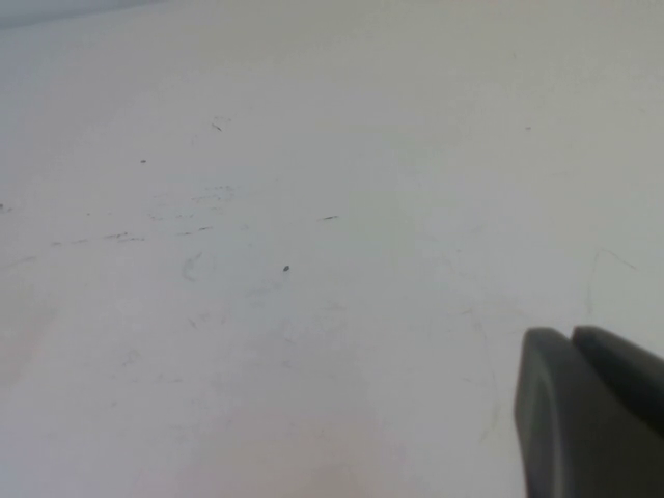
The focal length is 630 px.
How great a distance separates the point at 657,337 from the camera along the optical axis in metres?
0.292

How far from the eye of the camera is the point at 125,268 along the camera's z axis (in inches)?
15.43

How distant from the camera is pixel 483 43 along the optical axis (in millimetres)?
535

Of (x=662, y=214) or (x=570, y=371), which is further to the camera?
(x=662, y=214)

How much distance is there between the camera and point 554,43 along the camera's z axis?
0.516m

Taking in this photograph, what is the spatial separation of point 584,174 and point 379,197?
0.413 ft

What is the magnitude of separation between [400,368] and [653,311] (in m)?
0.124

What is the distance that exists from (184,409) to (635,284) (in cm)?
23.4

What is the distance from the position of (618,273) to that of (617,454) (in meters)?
0.282

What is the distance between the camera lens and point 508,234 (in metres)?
0.361

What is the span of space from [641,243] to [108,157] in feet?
1.238

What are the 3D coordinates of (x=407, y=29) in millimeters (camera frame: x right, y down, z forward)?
(70, -213, 578)

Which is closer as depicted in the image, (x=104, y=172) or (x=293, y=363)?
(x=293, y=363)

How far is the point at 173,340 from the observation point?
1.118ft

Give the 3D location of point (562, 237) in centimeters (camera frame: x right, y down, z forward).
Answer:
(13.0, -1.4, 35.3)

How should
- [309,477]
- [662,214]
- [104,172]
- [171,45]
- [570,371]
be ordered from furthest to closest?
[171,45], [104,172], [662,214], [309,477], [570,371]

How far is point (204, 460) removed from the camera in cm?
28.6

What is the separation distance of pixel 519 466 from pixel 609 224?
0.162m

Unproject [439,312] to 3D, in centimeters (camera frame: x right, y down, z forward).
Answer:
(5.7, 2.6, 32.8)

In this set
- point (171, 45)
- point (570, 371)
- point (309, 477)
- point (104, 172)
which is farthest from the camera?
point (171, 45)

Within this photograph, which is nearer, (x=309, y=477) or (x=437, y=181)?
(x=309, y=477)

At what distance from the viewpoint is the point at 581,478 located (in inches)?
2.72

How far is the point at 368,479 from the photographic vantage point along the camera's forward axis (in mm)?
266
